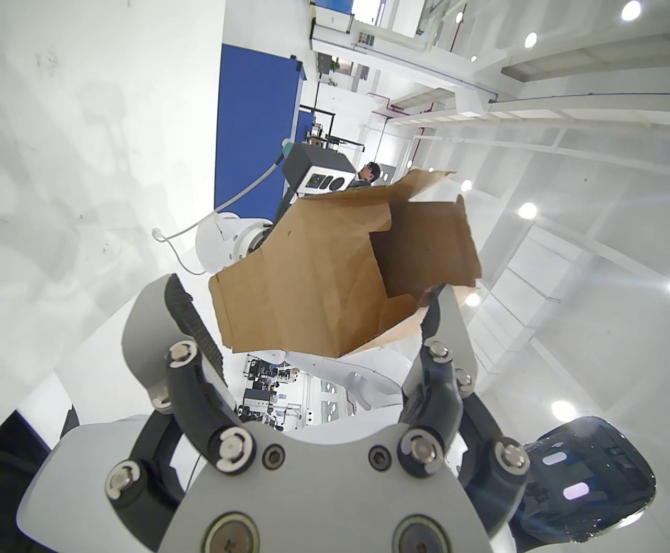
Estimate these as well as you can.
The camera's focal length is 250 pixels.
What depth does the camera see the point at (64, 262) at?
0.241 m.
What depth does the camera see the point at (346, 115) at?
6.965 m.
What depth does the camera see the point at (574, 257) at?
3.644 m.
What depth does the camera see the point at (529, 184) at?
4.492 m.
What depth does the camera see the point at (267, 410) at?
7.051 m.
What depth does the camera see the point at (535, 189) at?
4.408 m.
